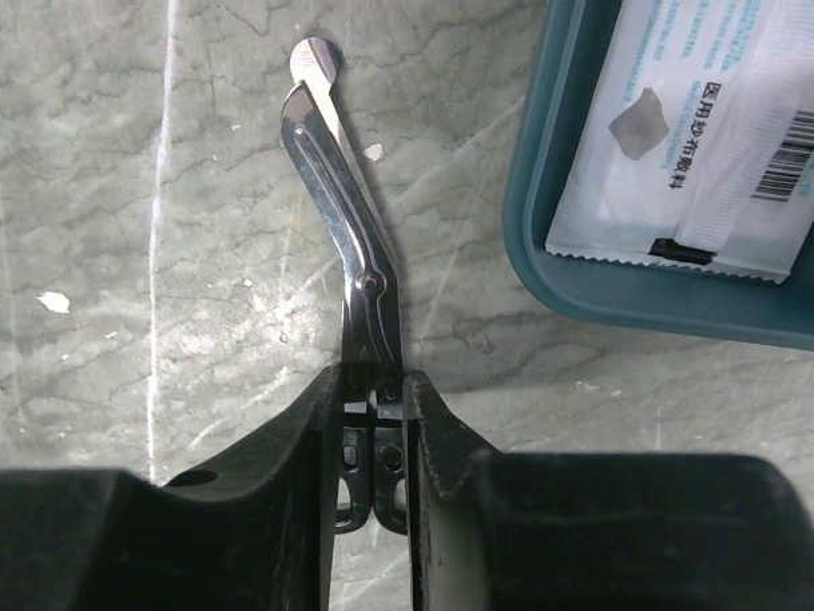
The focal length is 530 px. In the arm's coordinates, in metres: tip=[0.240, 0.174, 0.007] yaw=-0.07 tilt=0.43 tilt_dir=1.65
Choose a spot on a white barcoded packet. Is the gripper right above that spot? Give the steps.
White barcoded packet: at (707, 134)
Going straight down, the gripper lands at: (385, 376)
Gap right in the image ~ 0.070 m
Gap up in the image ~ 0.068 m
Image right, in the arm's axes = (cos(yaw), sin(yaw)) = (cos(-0.07), sin(-0.07)) = (0.998, -0.070)
Image up, in the arm's axes = (-sin(yaw), cos(yaw)) = (0.070, 0.998)
Move = gap right * image right + gap up * image up = 0.070 * (0.998, -0.070) + 0.068 * (0.070, 0.998) = (0.075, 0.063) m
New position = tip + move = (0.240, 0.174) + (0.075, 0.063) = (0.315, 0.237) m
Distance to move = sqrt(0.075**2 + 0.063**2) = 0.098 m
Lined up (within 0.02 m)? 0.098 >= 0.02, so no
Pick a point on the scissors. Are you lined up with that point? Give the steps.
Scissors: at (360, 254)
Going straight down, the gripper lands at: (385, 376)
Gap right in the image ~ -0.006 m
Gap up in the image ~ 0.037 m
Image right, in the arm's axes = (cos(yaw), sin(yaw)) = (cos(-0.07), sin(-0.07)) = (0.998, -0.070)
Image up, in the arm's axes = (-sin(yaw), cos(yaw)) = (0.070, 0.998)
Move = gap right * image right + gap up * image up = -0.006 * (0.998, -0.070) + 0.037 * (0.070, 0.998) = (-0.003, 0.037) m
New position = tip + move = (0.240, 0.174) + (-0.003, 0.037) = (0.237, 0.211) m
Distance to move = sqrt((-0.003)**2 + 0.037**2) = 0.037 m
Lined up (within 0.02 m)? 0.037 >= 0.02, so no
